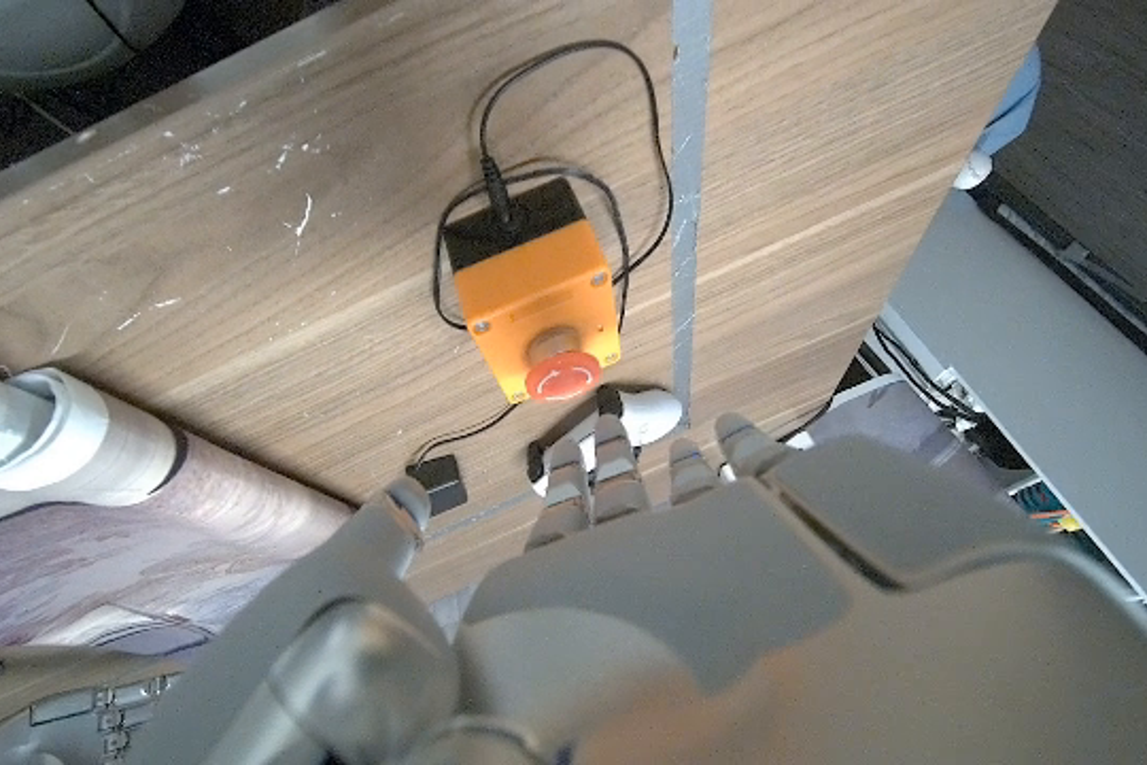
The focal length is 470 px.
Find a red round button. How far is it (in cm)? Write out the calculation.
Position in the image: (563, 381)
Edges: (528, 387), (597, 365)
Apparent span = sqrt((597 - 528)**2 + (387 - 365)**2) = 72 px
Real span ~ 3.5 cm
Depth = focal length * real span / apparent span = 470 * 3.5 / 72 = 22.8 cm
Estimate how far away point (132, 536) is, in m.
0.333
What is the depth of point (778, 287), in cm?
39.0
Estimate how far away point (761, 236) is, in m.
0.332
